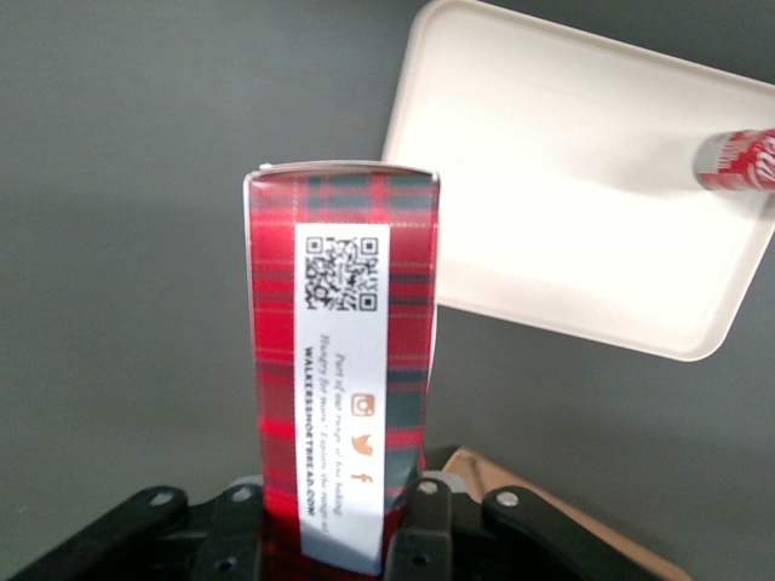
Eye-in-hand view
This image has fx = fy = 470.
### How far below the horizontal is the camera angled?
76°.

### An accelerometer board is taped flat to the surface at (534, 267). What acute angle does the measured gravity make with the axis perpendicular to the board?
2°.

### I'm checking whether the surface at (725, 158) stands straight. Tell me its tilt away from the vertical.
0°.

